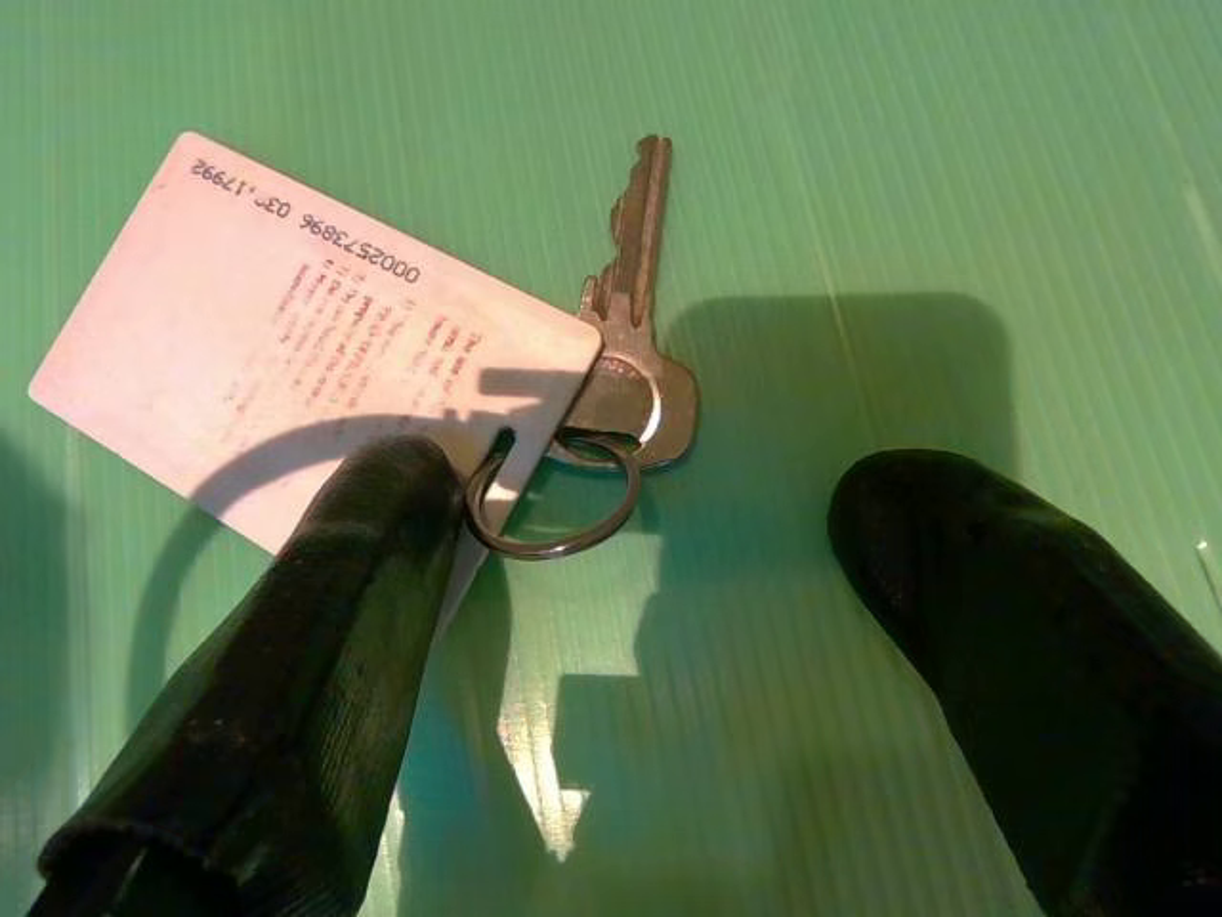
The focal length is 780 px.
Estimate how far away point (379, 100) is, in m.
0.13
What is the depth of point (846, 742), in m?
0.10
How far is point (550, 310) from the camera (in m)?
0.11
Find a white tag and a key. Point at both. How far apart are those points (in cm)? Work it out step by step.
White tag: at (260, 329), depth ≈ 11.8 cm
Key: at (642, 396), depth ≈ 11.1 cm
Offset across the image ≈ 5.9 cm
Depth offset = 11.8 - 11.1 = 0.7 cm
Total distance = √(offset across the image² + depth offset²) = √(5.9² + 0.7²) = 5.9 cm
